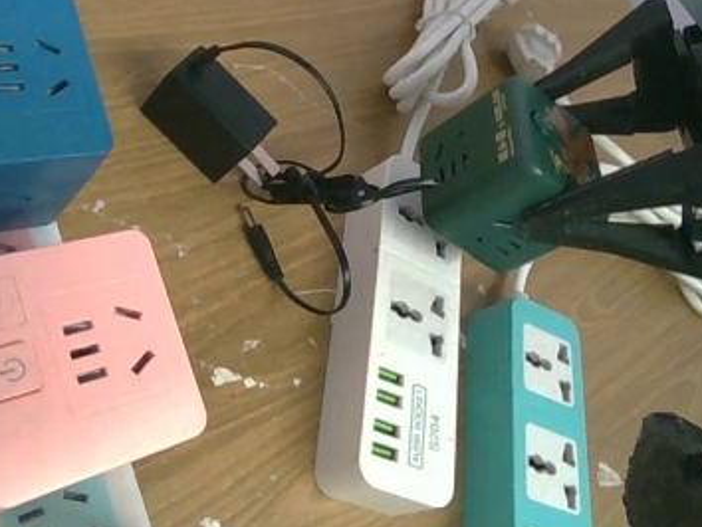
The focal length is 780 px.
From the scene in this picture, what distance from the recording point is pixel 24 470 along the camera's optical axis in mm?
177

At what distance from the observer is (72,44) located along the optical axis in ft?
0.725

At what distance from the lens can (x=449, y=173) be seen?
337 millimetres

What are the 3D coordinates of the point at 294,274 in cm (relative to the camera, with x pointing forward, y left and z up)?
(35.7, 2.6, -0.5)

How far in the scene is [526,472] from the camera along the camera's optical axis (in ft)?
1.183

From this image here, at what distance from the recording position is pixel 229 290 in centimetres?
33.3

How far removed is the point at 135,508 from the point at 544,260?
29.9 centimetres

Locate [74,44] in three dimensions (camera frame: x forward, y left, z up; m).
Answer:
(0.222, 0.083, 0.066)

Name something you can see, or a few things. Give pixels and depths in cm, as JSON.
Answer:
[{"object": "green socket cube", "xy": [500, 167], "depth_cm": 31.5}, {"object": "white strip", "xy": [395, 353], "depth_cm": 33.7}]

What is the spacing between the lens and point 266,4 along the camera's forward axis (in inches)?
15.97

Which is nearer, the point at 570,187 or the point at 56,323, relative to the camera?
the point at 56,323

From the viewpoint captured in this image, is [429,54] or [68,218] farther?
[429,54]

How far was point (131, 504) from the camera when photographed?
249mm

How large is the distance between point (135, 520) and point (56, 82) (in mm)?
139

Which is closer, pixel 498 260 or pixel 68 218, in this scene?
pixel 68 218

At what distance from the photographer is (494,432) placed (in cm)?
37.3

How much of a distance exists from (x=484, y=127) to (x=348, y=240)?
0.289 ft

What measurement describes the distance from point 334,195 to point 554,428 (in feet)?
0.517
